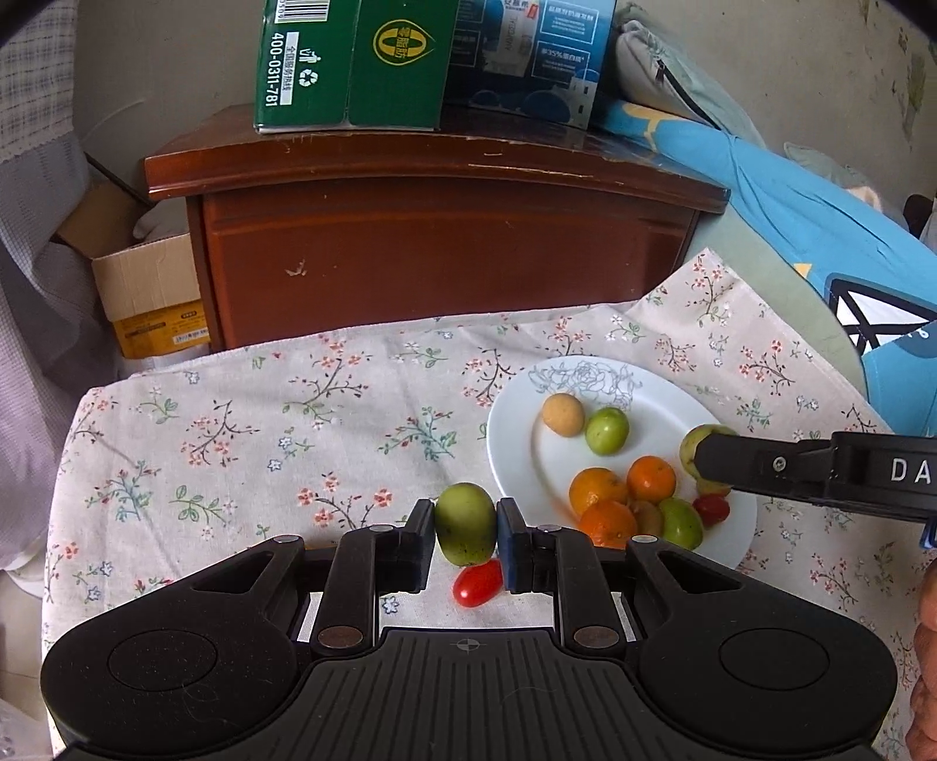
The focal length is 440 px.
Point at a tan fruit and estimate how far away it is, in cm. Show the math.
Location: (561, 414)
Opposite edges: (542, 407), (584, 421)
Apparent span = sqrt((584 - 542)^2 + (421 - 407)^2) = 44 px
Physical span: about 3.0 cm
Depth = focal length * physical span / apparent span = 440 * 3.0 / 44 = 30.0 cm
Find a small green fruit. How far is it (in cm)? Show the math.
Location: (608, 430)
Opposite edges: (607, 407), (607, 455)
Apparent span = 455 - 407 = 48 px
Physical span: about 3.2 cm
Depth = focal length * physical span / apparent span = 440 * 3.2 / 48 = 29.3 cm
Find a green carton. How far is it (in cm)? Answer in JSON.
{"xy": [346, 64], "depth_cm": 18.7}
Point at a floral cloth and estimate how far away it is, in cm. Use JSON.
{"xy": [263, 422], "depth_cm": 27.0}
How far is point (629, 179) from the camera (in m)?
0.303
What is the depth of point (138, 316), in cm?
36.1
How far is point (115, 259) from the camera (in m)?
0.303
